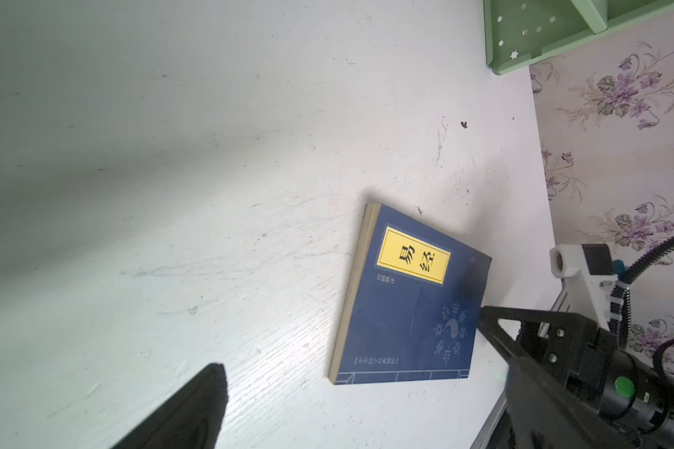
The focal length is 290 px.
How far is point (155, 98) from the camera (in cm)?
15.0
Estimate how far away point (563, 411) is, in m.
0.07
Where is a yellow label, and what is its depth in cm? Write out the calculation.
Location: (407, 255)
Endpoints: (409, 274), (419, 240)
Apparent span = √((419 − 409)² + (274 − 240)²) = 35 px
True span ≈ 3.0 cm
Depth = focal length × true span ÷ apparent span = 290 × 3.0 ÷ 35 = 24.9 cm
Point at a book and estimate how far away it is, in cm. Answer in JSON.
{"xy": [416, 287], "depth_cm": 26.3}
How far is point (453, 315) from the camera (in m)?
0.30
